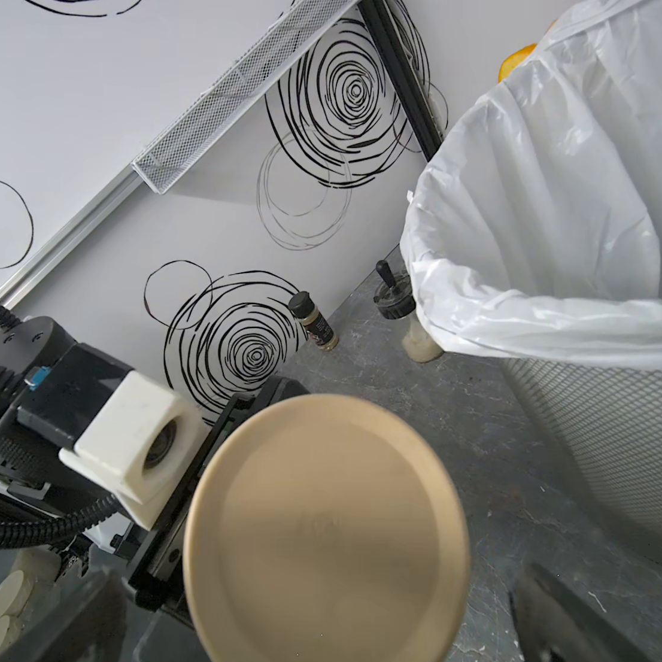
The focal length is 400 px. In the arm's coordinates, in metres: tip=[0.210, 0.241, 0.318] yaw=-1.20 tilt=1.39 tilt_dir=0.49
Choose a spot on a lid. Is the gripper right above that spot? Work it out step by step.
Lid: at (328, 553)
Going straight down, the gripper lands at: (340, 599)
Error right in the picture ≈ -0.001 m
Error up in the picture ≈ 0.010 m
Picture right, in the arm's axes = (cos(yaw), sin(yaw)) = (cos(-1.20), sin(-1.20)) = (0.362, -0.932)
Picture up, in the arm's axes = (-sin(yaw), cos(yaw)) = (0.932, 0.362)
Move = error right × picture right + error up × picture up = -0.001 × (0.362, -0.932) + 0.010 × (0.932, 0.362) = (0.009, 0.005) m
Target = tip + move = (0.210, 0.241) + (0.009, 0.005) = (0.219, 0.246) m
Distance to move = √(0.009² + 0.005²) = 0.010 m
Lined up (within 0.02 m)? 0.010 < 0.02, so yes
